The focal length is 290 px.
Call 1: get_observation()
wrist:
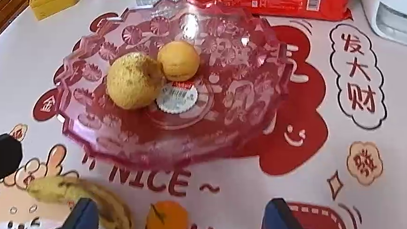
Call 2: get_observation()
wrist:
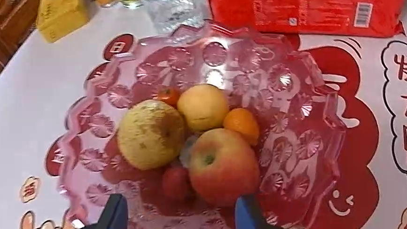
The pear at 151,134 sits 26.2 cm from the camera.
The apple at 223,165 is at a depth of 22.9 cm.
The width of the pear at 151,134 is 7.1 cm.
